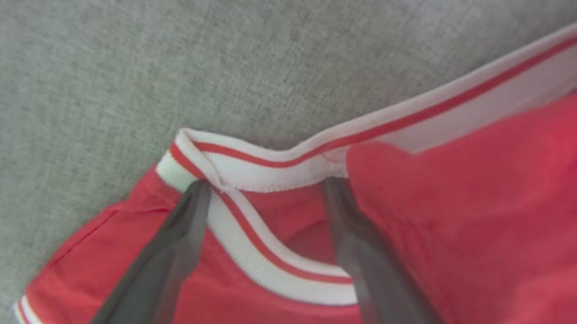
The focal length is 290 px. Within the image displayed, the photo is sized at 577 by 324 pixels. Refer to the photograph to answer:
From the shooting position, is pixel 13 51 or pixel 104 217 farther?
pixel 104 217

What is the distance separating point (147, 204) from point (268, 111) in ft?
0.167

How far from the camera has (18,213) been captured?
0.093 meters

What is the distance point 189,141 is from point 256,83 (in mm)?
26

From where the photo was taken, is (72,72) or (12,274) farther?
(12,274)

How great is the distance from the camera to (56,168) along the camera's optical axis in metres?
0.086

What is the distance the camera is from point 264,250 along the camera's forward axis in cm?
10.0

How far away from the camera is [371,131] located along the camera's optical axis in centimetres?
8.6

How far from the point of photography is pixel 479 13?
0.073 m

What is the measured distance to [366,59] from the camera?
0.075m

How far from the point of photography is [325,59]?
73 millimetres

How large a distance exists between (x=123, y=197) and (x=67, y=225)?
2.6 centimetres

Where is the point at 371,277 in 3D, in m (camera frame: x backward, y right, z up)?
(-0.069, 0.020, -0.028)

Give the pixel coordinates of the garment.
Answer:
(493,228)

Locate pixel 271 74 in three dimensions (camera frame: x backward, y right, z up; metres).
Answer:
(-0.074, -0.005, 0.022)

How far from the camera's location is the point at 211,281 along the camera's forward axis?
10.4cm

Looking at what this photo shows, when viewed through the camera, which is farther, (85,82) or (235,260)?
(235,260)
